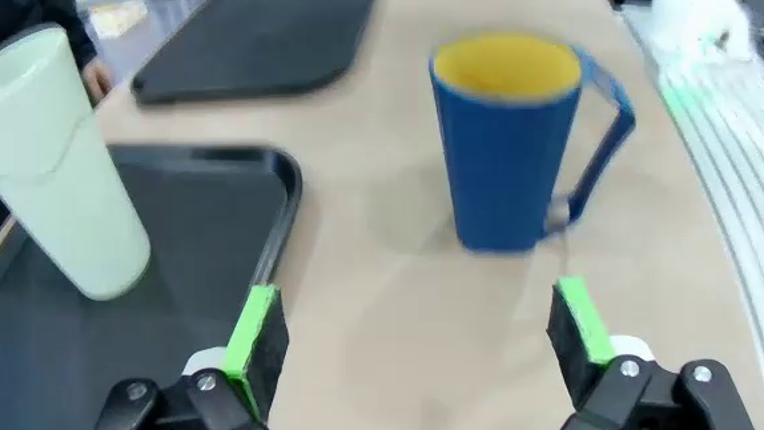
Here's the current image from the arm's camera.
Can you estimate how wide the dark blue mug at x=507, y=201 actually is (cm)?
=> 10 cm.
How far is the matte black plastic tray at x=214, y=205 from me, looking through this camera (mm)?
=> 334 mm.
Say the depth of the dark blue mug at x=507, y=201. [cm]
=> 25 cm.
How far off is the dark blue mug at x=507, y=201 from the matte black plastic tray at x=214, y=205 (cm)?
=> 21 cm.
